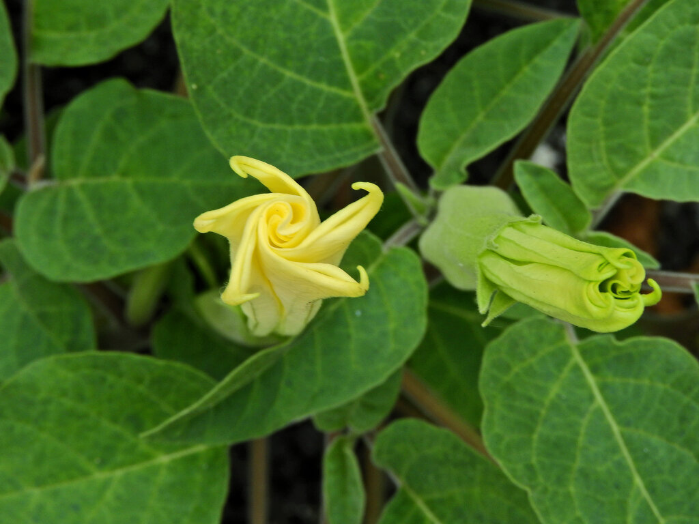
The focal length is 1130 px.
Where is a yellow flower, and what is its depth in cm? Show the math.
Location: (287, 249)
Edges: (282, 172), (289, 333)
Size in the image = √((289 - 282)² + (333 - 172)²) = 161 px
Actual size ≈ 4.1 cm
Distance from the camera = focal length × actual size / size in the image = 1130 × 4.1 / 161 = 28.8 cm
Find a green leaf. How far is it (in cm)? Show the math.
Location: (317, 359)
Edges: (155, 437), (426, 286)
Size in the image = √((426 - 155)² + (437 - 286)²) = 310 px
Actual size ≈ 9.7 cm
Distance from the camera = focal length × actual size / size in the image = 1130 × 9.7 / 310 = 35.4 cm
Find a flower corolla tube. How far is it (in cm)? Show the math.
Location: (531, 263)
Edges: (431, 226), (655, 303)
Size in the image = √((655 - 431)² + (303 - 226)²) = 237 px
Actual size ≈ 6.2 cm
Distance from the camera = focal length × actual size / size in the image = 1130 × 6.2 / 237 = 29.6 cm
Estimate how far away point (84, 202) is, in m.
0.421
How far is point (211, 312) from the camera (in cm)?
42.5
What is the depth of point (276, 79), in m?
0.370
